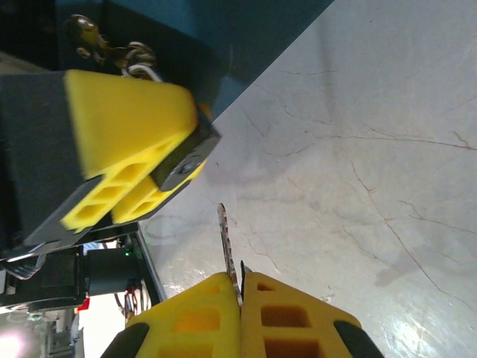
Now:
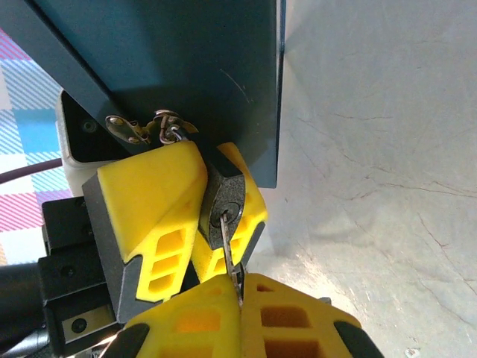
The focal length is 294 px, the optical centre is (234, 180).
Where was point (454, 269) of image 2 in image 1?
[377, 211]
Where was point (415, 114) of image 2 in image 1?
[361, 66]
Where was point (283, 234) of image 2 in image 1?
[208, 201]
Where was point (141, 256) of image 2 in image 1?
moved
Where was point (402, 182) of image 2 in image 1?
[340, 133]
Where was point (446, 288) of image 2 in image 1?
[366, 231]
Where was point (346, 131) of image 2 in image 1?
[291, 88]
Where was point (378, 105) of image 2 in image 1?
[328, 59]
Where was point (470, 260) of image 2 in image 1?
[392, 201]
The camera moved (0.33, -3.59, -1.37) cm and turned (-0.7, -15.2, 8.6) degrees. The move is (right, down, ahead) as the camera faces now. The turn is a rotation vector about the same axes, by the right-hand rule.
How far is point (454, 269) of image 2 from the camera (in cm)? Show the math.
In image 1: (377, 211)
Lens distortion: small
Corrected for the turn = (377, 211) rotated by (0.7, 15.2, -8.6) degrees = (494, 180)
Shift in y = 180 − 269 = -89 px
Pixels from centre = 180 − 180 = 0 px
Depth = (focal length × move down − pixels from centre × move ahead) / shift = (294 × (-3.59) − 0 × (-1.37)) / (-89) = (-1055.46 − 0) / (-89) = -1055.46 / (-89) = 11.9 cm
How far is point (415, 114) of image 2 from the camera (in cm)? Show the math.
In image 1: (361, 66)
Lens distortion: small
Corrected for the turn = (361, 66) rotated by (0.7, 15.2, -8.6) degrees = (445, 15)
Shift in y = 15 − 114 = -99 px
Pixels from centre = 15 − 180 = -165 px
Depth = (focal length × move down − pixels from centre × move ahead) / shift = (294 × (-3.59) − (-165) × (-1.37)) / (-99) = (-1055.46 − 226.05) / (-99) = -1281.51 / (-99) = 12.9 cm
